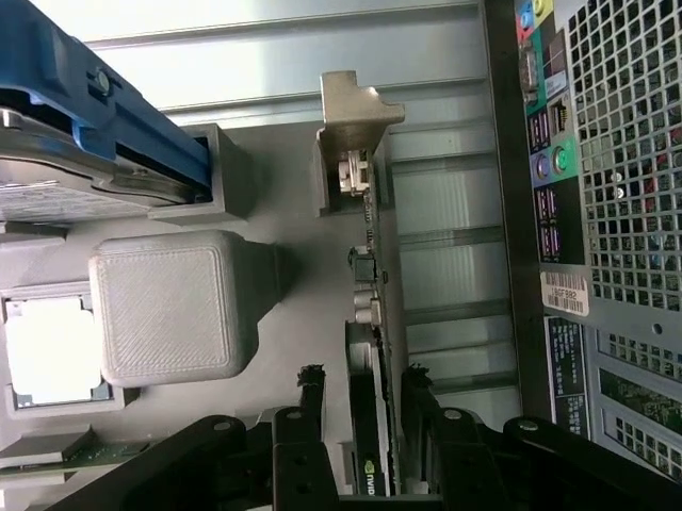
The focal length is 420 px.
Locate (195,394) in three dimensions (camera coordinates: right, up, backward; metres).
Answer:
(-0.076, -0.070, -0.219)

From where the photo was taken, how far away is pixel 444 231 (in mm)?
224

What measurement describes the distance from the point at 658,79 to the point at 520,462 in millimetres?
121

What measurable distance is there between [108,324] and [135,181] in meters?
0.07

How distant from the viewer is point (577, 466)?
83 millimetres

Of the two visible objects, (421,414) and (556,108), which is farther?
(556,108)

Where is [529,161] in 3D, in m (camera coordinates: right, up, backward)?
(0.095, 0.050, -0.209)

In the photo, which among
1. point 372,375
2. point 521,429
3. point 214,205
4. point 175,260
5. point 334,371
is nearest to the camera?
point 175,260

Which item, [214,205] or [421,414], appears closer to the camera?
[421,414]

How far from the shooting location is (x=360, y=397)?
144 millimetres

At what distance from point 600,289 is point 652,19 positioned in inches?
3.66

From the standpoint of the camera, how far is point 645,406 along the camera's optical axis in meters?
0.17

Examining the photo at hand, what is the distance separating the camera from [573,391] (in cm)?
21.1

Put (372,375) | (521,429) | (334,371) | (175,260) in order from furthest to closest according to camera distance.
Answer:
(334,371) > (372,375) > (521,429) > (175,260)

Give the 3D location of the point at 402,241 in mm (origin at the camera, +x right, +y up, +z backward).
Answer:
(33, 11, -225)

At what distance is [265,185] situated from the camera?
8.54 inches

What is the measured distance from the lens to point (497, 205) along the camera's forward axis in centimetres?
22.3

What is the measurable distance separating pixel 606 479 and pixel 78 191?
0.15 m

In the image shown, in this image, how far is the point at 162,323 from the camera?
77mm

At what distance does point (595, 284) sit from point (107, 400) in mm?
230

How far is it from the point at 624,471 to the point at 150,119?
143 mm

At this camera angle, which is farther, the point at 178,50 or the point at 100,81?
the point at 178,50

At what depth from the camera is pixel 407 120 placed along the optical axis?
22.2 centimetres
